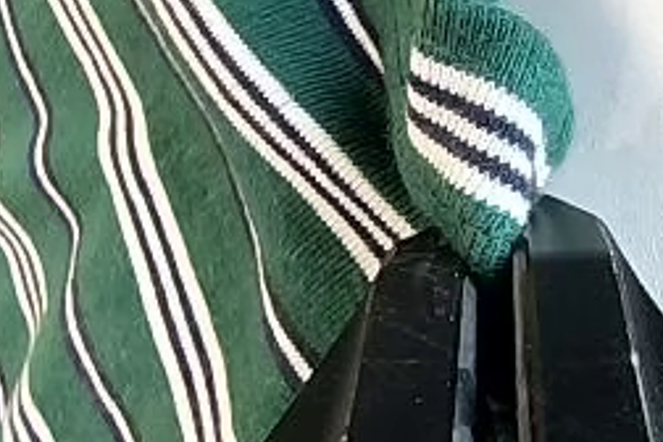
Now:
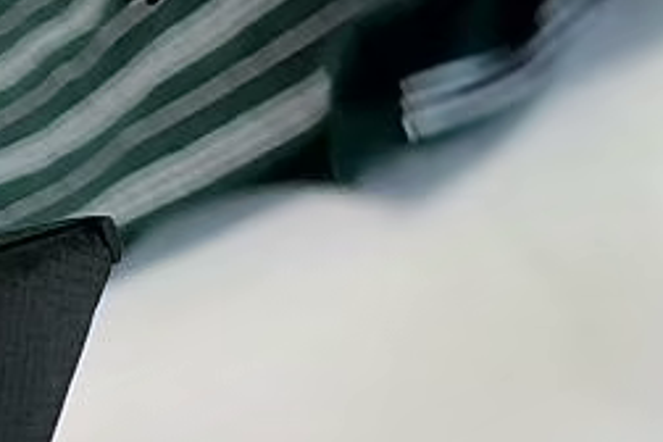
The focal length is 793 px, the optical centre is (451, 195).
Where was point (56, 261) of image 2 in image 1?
on the gripper
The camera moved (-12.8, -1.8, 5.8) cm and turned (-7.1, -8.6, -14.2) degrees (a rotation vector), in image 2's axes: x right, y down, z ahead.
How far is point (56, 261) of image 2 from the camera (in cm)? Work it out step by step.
Match in image 1: it moves with the camera, so can't triangulate
Depth by eye: about 8.8 cm
